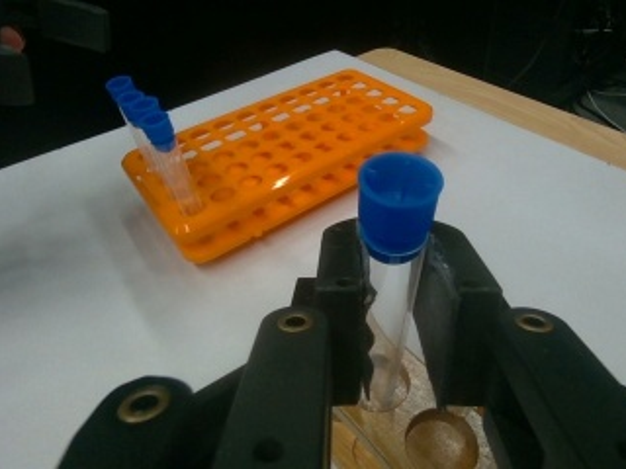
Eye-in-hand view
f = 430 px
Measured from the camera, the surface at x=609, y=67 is 1674 mm away.
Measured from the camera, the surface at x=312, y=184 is 343 mm away.
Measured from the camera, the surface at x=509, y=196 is 341 mm away.
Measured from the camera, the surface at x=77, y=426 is 245 mm away.
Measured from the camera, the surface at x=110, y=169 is 437 mm away.
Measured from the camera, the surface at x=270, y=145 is 346 mm away.
